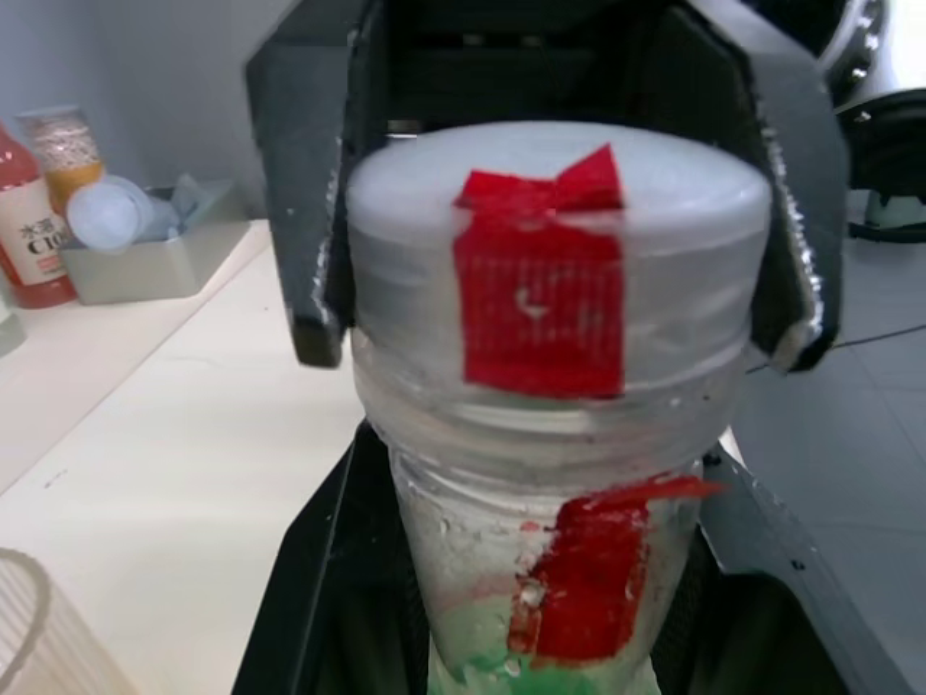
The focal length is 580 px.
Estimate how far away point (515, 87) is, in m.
0.090
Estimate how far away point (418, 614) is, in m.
0.063
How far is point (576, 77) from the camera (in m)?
0.088
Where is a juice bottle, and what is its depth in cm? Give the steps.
Pixel: (34, 232)
Edges: (21, 146), (41, 306)
Size in the image = √((41 − 21)² + (306 − 146)²) = 161 px
Actual size ≈ 13.7 cm
Depth = focal length × actual size / size in the image = 580 × 13.7 / 161 = 49.4 cm
